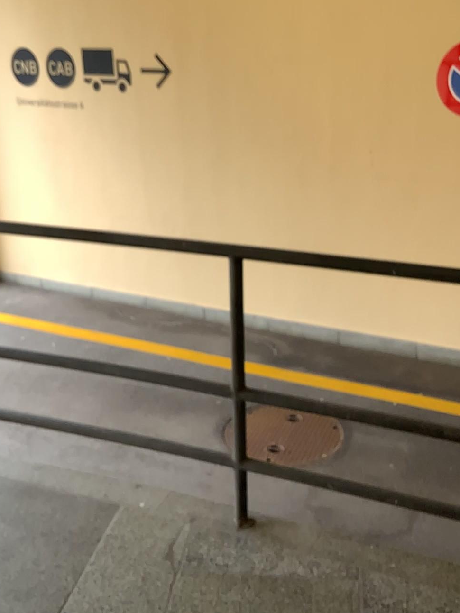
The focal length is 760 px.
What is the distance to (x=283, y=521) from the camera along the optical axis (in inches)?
102

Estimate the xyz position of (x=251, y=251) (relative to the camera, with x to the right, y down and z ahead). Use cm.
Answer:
(6, -16, 214)

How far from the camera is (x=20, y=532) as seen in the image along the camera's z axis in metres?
2.45

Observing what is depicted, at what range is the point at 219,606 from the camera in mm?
2130

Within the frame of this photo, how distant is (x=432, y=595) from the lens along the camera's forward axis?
2.12 m

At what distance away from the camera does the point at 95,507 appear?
2570mm

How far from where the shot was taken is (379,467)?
14.1 feet

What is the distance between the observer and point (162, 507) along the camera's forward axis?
8.48 feet

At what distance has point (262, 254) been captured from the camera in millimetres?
2168

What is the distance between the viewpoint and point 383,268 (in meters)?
1.96
